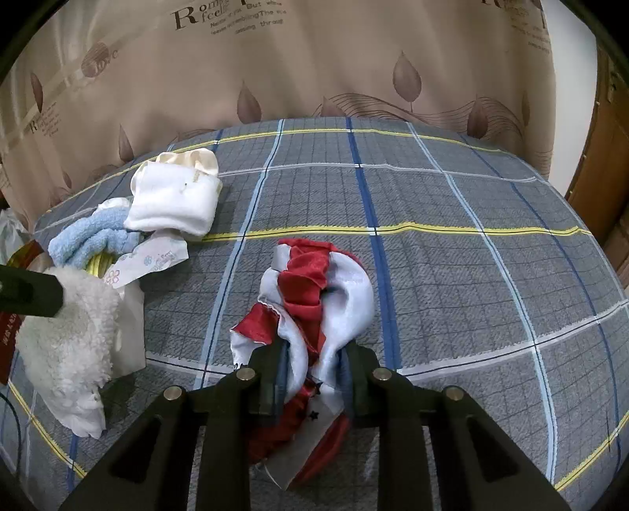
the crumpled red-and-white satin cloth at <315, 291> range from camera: 100 millimetres
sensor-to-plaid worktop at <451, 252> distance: 159 millimetres
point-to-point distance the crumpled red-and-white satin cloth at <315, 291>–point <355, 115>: 364 millimetres
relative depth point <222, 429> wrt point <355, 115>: -291 millimetres
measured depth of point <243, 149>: 301 millimetres
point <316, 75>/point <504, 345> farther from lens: point <316, 75>
